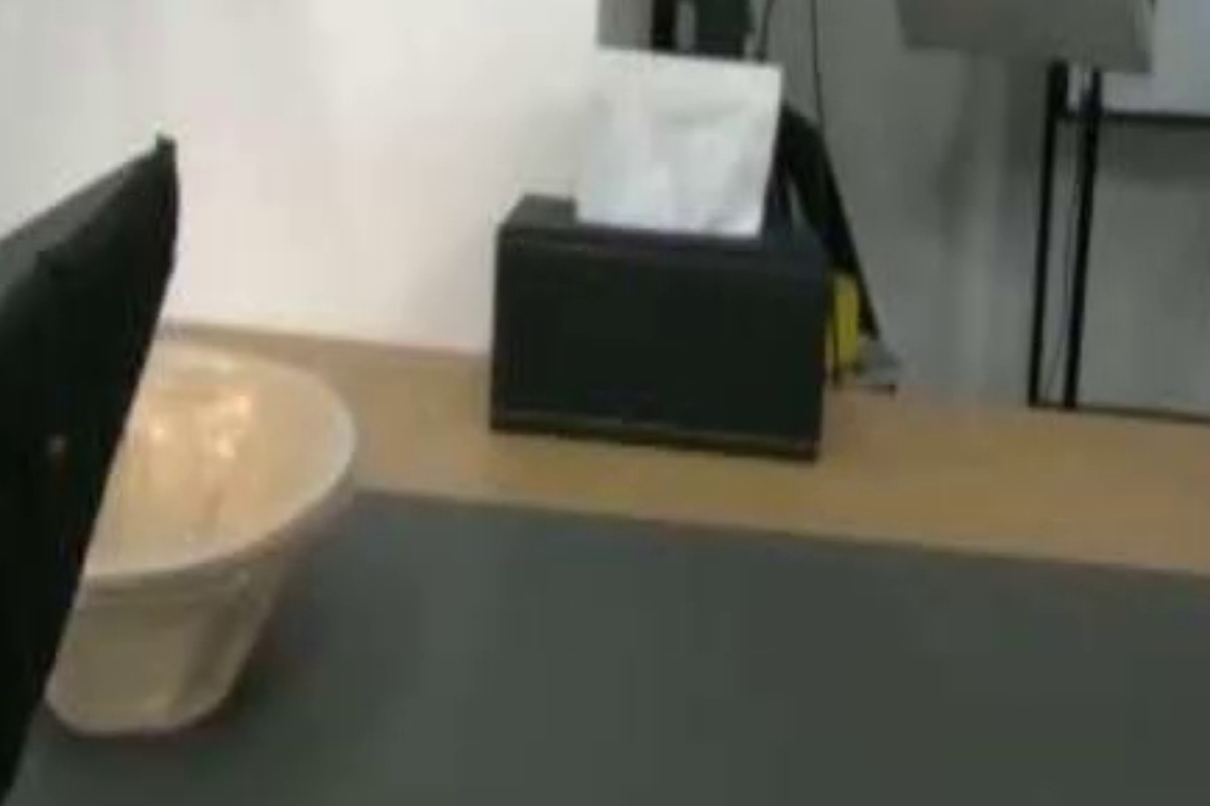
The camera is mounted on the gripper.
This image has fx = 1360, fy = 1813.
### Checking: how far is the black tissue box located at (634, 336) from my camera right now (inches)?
About 31.4 inches.

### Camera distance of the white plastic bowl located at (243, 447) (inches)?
Estimated at 23.3 inches.

